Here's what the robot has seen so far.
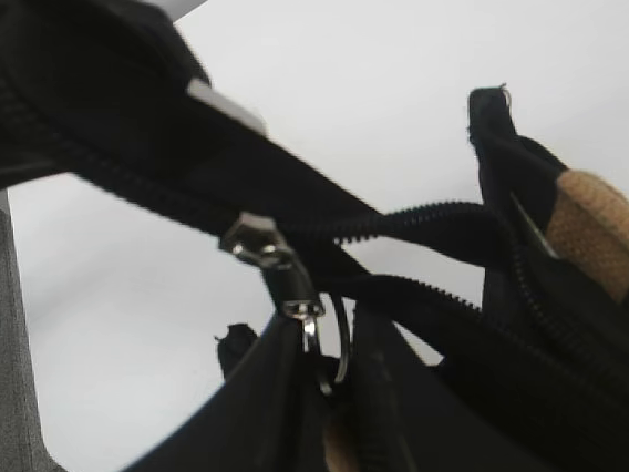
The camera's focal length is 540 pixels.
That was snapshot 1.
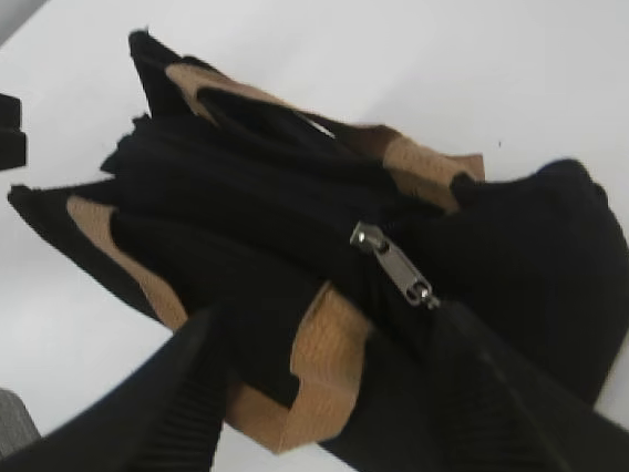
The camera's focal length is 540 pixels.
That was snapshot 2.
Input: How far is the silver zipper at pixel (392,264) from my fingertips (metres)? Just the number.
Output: 0.073
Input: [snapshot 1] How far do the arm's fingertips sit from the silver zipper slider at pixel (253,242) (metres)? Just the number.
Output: 0.034
